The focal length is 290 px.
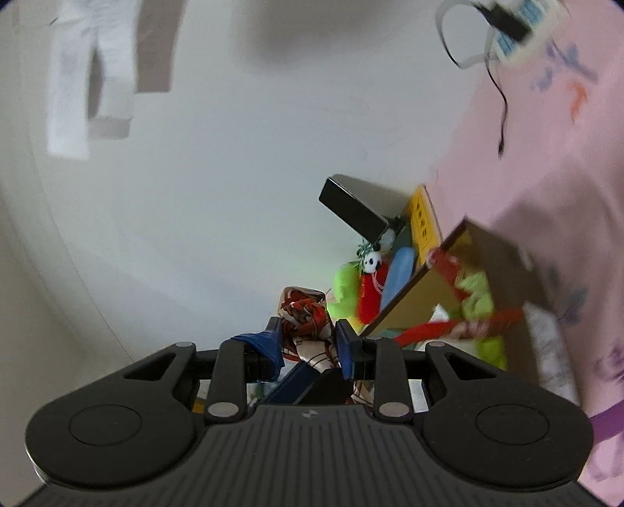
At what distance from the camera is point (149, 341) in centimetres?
146.1

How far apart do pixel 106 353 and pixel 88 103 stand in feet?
6.210

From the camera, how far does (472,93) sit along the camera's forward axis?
42.9cm

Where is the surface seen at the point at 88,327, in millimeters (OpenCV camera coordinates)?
(-1356, 432, 1330)

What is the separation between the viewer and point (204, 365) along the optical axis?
8.7 centimetres

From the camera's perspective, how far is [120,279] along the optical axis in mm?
1046

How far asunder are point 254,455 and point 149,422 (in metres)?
0.024

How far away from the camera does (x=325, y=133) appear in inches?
21.48

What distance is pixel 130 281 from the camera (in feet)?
3.403

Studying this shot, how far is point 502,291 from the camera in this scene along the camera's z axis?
19.7cm

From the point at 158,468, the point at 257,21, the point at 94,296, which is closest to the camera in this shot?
the point at 158,468

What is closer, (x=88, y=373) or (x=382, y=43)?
(x=382, y=43)

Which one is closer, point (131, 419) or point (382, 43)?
point (131, 419)

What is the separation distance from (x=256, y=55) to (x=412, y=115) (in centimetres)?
31.8

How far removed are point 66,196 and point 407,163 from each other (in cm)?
109.2

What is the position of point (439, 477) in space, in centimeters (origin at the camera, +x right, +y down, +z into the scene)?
(2.2, 3.9, 3.6)

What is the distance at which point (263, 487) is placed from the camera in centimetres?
3.6
